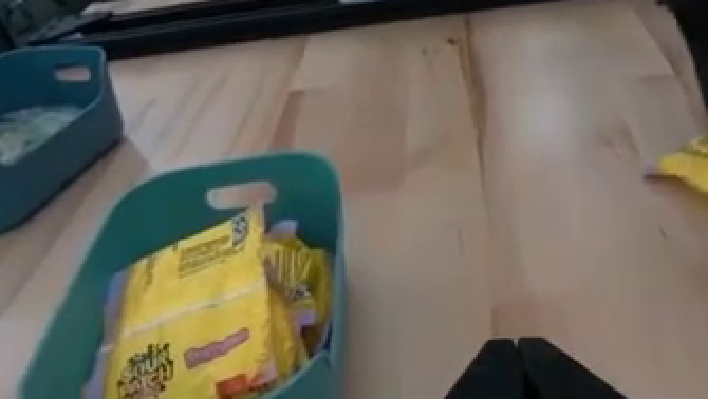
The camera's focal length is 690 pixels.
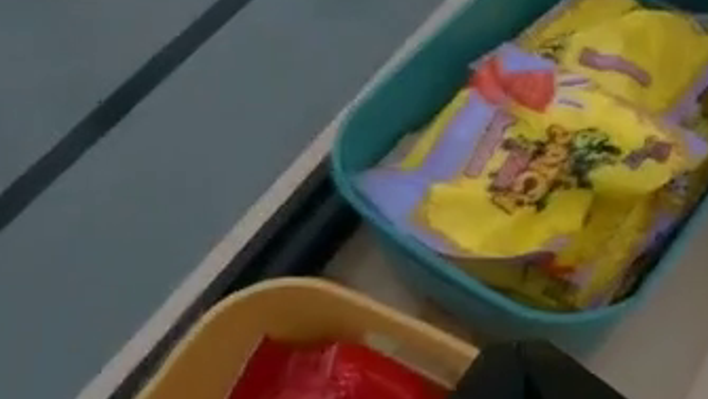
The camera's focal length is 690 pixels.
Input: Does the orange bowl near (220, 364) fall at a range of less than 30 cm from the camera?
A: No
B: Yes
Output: B: Yes
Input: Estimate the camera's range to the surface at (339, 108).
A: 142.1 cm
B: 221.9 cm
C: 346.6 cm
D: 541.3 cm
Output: A: 142.1 cm
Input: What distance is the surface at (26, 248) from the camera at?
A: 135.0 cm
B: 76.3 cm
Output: A: 135.0 cm
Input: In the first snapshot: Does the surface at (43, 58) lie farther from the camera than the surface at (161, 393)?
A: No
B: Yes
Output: B: Yes
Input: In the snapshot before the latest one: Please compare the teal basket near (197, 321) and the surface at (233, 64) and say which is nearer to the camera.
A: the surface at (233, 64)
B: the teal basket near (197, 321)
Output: B: the teal basket near (197, 321)
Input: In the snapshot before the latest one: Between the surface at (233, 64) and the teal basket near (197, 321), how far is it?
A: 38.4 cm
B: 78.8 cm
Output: A: 38.4 cm
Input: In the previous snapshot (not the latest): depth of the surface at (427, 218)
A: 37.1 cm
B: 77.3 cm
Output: A: 37.1 cm
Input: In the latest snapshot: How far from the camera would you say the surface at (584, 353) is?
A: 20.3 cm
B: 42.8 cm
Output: A: 20.3 cm
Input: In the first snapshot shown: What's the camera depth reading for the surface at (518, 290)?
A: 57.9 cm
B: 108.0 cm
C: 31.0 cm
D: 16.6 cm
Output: C: 31.0 cm
